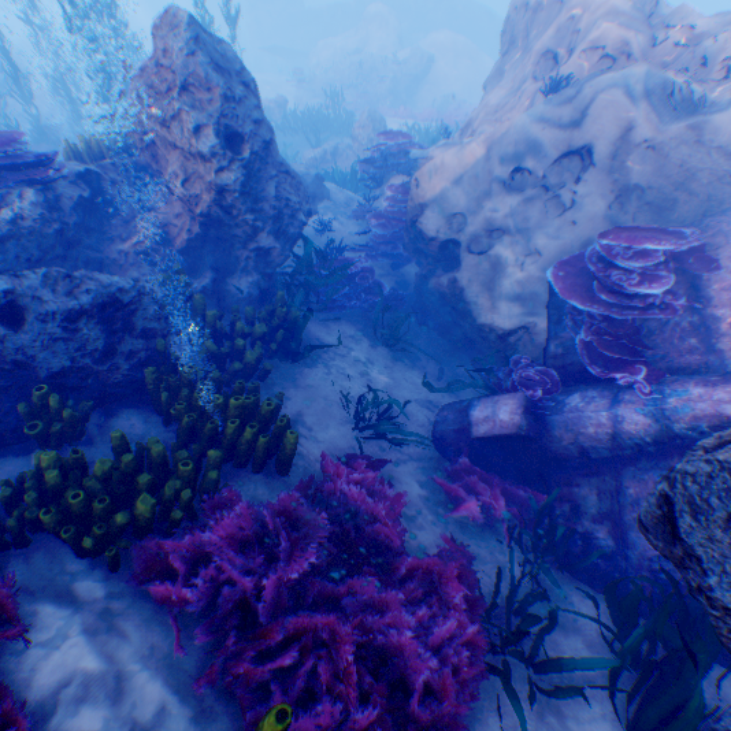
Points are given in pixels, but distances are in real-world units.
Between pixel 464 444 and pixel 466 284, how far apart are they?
2837mm

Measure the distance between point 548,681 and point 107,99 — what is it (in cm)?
1653

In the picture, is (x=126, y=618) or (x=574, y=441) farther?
(x=574, y=441)

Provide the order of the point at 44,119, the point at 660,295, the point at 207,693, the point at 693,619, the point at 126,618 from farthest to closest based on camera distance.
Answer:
1. the point at 44,119
2. the point at 660,295
3. the point at 693,619
4. the point at 126,618
5. the point at 207,693

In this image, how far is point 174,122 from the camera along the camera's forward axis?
6760 mm

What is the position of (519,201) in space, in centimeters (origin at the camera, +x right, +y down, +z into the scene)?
(263, -280, 777)

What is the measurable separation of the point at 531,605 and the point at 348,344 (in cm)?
504

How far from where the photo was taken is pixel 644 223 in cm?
709

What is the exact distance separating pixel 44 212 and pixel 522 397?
287 inches

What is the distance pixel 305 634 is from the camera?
3.14 m

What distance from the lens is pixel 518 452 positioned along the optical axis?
592cm

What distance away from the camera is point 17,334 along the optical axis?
4553mm

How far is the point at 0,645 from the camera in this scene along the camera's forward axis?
2.96 meters

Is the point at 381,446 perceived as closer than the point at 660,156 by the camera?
Yes

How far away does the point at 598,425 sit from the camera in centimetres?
526

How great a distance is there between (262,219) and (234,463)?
4.41 m

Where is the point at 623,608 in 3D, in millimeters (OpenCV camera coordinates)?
(2321, 2201, 3964)

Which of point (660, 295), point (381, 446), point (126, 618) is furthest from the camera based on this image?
point (381, 446)

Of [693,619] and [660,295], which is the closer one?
[693,619]

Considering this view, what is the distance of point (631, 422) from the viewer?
504 centimetres

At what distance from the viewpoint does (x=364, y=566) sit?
4014 millimetres

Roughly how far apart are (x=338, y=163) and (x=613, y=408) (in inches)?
625

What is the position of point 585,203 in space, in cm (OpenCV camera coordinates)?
(343, -252, 711)
